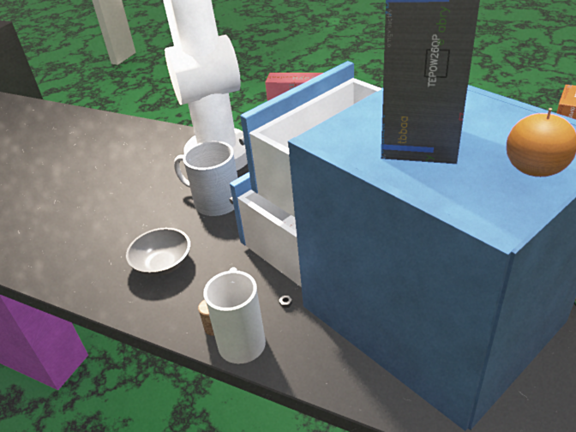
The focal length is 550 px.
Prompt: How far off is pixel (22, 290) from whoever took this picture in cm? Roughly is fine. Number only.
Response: 86

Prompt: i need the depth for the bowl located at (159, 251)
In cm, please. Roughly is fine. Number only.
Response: 90

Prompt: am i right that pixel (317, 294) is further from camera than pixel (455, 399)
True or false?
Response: true

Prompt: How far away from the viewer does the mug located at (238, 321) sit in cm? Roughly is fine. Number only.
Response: 67

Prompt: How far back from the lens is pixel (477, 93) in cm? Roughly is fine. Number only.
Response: 66

